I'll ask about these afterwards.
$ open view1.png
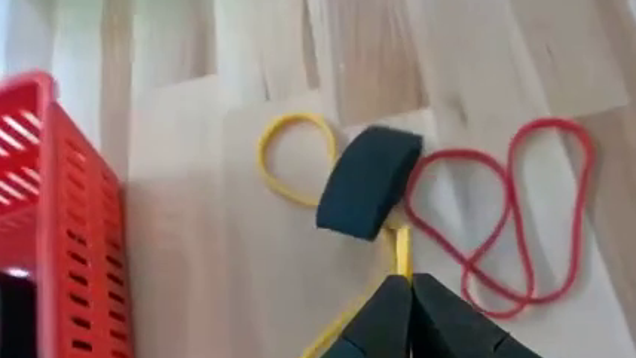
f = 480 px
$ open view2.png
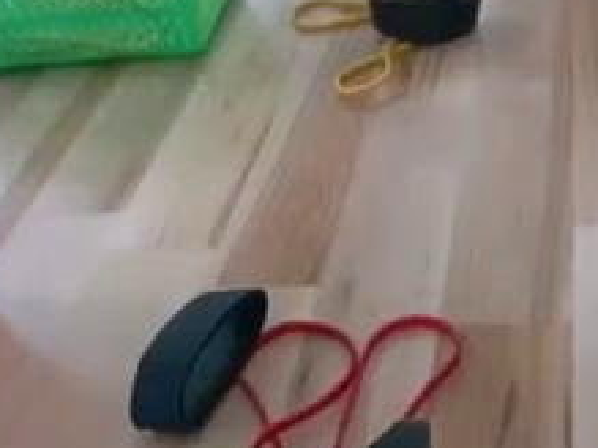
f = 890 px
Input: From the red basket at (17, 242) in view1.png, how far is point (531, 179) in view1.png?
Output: about 21.2 cm
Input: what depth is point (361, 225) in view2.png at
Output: about 33.3 cm
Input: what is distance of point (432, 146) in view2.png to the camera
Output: about 36.4 cm
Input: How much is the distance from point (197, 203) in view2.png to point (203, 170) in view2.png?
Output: about 2.4 cm
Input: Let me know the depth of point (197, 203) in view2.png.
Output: about 36.6 cm
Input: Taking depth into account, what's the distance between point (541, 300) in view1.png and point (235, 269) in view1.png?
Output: about 11.2 cm
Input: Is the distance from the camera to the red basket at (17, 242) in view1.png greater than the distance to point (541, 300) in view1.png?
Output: yep
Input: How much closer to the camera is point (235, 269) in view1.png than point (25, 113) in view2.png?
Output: 26.7 cm
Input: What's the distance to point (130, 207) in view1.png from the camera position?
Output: about 21.2 cm
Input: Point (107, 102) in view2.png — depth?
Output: about 44.7 cm
